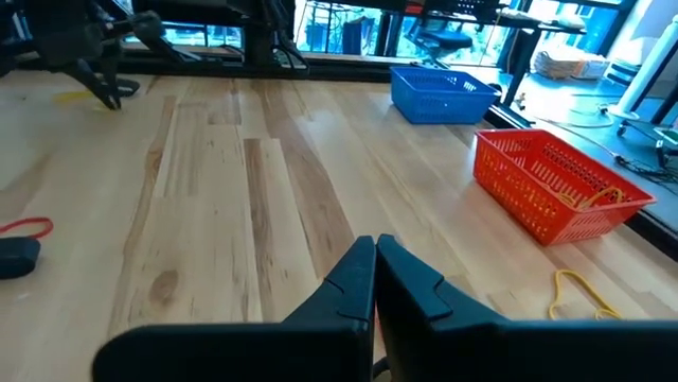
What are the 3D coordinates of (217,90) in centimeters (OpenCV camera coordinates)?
(-20.4, -16.0, 54.5)

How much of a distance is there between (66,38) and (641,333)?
18.11 inches

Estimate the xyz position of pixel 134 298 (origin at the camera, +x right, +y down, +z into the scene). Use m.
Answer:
(-0.145, 0.073, 0.234)

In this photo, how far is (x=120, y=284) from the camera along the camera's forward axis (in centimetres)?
24.1

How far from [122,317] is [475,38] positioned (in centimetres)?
392.8

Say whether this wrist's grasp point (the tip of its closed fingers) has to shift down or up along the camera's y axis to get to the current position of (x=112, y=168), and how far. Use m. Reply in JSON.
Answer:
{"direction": "up", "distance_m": 0.042}

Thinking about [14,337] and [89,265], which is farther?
[89,265]

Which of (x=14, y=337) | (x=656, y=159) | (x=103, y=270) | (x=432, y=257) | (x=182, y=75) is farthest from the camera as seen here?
(x=656, y=159)

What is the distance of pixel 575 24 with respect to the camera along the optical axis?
2.565 m

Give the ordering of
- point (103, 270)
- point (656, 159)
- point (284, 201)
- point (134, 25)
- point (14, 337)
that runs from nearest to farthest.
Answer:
1. point (14, 337)
2. point (103, 270)
3. point (284, 201)
4. point (134, 25)
5. point (656, 159)

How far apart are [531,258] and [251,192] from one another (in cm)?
27.8

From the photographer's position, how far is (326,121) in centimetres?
50.4

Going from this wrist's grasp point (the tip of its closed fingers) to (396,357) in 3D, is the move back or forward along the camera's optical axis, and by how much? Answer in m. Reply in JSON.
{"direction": "back", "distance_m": 0.032}

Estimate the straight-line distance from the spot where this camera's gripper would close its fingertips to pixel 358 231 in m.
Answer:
0.213

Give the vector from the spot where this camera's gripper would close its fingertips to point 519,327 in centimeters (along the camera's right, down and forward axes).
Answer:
(0.8, -0.4, -7.3)

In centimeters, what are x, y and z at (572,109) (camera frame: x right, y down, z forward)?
(227.5, -82.0, 343.8)

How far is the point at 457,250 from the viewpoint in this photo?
1.043 feet

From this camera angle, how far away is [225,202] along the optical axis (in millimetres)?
329

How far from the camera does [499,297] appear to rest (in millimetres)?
280

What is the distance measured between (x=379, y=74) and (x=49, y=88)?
0.527 meters

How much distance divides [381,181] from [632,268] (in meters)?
0.260

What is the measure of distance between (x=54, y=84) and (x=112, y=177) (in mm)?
278

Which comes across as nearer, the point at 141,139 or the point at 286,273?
the point at 286,273

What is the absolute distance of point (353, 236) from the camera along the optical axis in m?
0.315

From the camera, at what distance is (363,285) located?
0.233 feet

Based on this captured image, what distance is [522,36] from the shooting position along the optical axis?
3053 mm

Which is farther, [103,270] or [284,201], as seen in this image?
[284,201]
